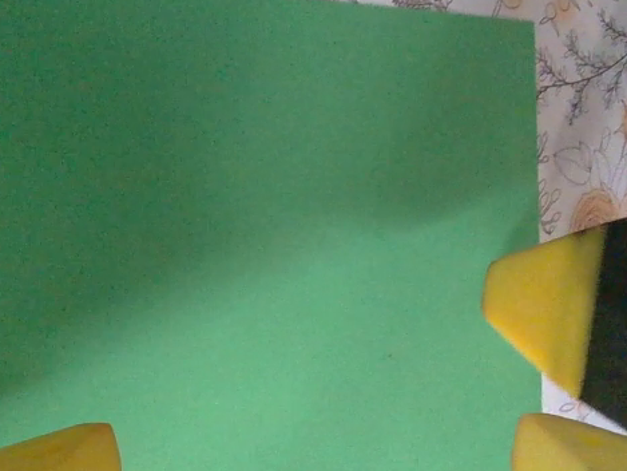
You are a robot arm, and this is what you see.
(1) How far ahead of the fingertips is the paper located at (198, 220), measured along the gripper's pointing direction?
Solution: 4.7 cm.
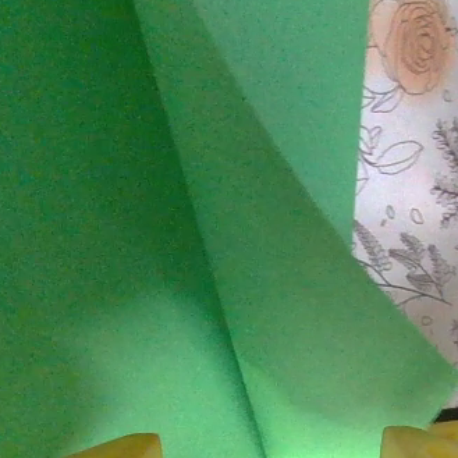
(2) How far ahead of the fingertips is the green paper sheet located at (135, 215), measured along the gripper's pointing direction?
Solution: 2.7 cm.
